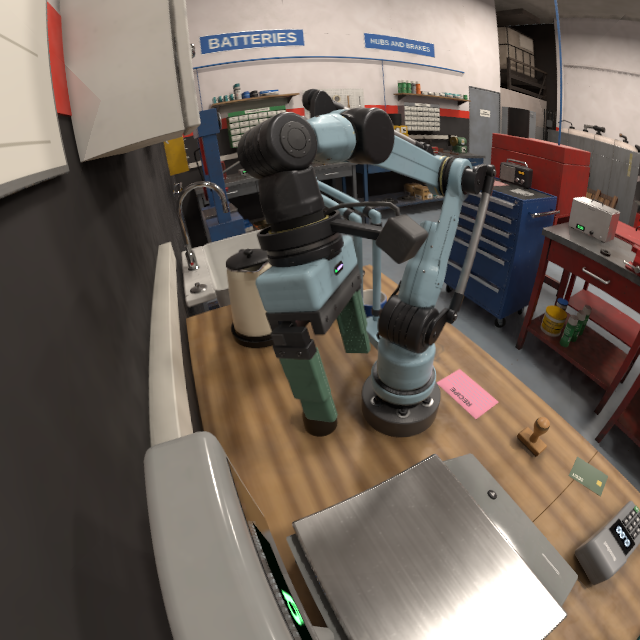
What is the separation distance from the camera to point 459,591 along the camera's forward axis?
0.258 metres

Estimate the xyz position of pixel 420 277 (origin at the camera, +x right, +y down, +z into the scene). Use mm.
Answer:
(151, -64, 469)

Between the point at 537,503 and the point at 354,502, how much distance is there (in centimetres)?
33.9

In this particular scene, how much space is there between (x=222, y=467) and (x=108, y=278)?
0.322m

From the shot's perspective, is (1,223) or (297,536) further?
(297,536)

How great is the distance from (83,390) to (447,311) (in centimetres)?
49.3

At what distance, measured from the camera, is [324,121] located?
0.229 meters

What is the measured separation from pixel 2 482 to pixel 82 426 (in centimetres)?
10.1

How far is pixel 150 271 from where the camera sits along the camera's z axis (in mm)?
622

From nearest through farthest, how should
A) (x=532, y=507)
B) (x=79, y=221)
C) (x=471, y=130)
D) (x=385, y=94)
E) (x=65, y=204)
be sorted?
(x=65, y=204) < (x=79, y=221) < (x=532, y=507) < (x=385, y=94) < (x=471, y=130)

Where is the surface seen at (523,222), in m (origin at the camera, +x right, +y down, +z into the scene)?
(1.219, -0.584, 1.618)

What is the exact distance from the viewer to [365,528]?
348mm

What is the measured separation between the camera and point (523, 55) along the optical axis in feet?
14.195

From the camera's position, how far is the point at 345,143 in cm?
24.4

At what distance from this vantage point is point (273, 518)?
46.1cm

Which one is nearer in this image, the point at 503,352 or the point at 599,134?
the point at 503,352

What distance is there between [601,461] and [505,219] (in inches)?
63.98

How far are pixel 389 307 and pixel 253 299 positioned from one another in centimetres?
38.2

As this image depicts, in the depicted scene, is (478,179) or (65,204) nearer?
(65,204)

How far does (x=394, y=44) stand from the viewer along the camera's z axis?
341.6cm

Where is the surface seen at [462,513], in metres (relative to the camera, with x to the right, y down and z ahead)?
(0.186, 0.253, 0.343)

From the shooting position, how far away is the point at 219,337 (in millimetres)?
887

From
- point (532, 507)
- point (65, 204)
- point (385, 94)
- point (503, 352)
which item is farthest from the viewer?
point (385, 94)
